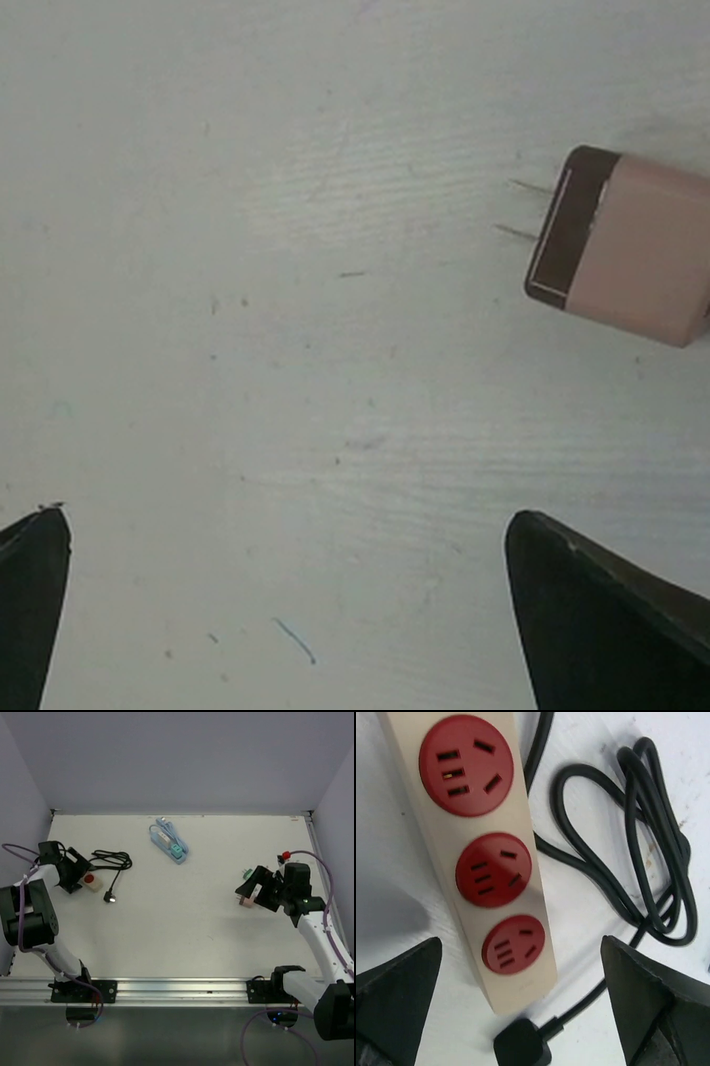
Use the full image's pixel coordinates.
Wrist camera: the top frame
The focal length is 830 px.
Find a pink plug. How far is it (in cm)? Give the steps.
Pixel: (641, 244)
Edges: (613, 324), (665, 167)
Size in the image = √((665 - 613)² + (324 - 167)²) = 165 px
Physical size ≈ 3.9 cm
Depth = focal length × physical size / size in the image = 830 × 3.9 / 165 = 19.6 cm
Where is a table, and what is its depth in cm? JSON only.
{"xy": [236, 164], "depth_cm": 30.4}
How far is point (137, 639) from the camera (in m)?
0.385
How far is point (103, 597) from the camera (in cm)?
39.4
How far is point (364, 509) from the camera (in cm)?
30.1
